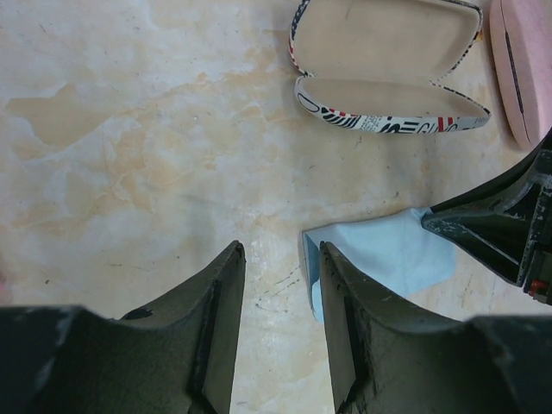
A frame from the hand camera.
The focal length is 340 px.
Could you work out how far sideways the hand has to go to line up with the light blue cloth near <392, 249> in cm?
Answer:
8.5 right
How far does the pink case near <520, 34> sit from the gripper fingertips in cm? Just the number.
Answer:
31.8
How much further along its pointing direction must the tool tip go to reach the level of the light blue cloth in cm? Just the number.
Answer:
6.3
